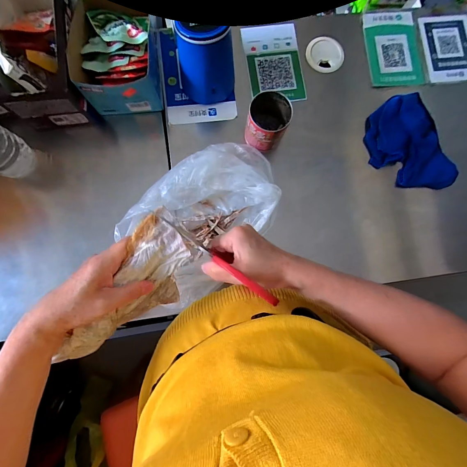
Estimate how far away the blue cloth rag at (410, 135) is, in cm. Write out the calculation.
Edges: (394, 95), (440, 189)
Actual size ≈ 18.3 cm
Size in pixels = √((440 - 394)² + (189 - 95)²) = 105 px
Focal length ≈ 260 px
Distance from the camera = focal length × actual size / size in pixels = 260 × 18.3 / 105 = 45.3 cm
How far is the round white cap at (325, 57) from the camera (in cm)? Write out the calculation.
Edges: (305, 54), (344, 54)
Actual size ≈ 7.2 cm
Size in pixels = 344 - 305 = 39 px
Distance from the camera = focal length × actual size / size in pixels = 260 × 7.2 / 39 = 48.0 cm
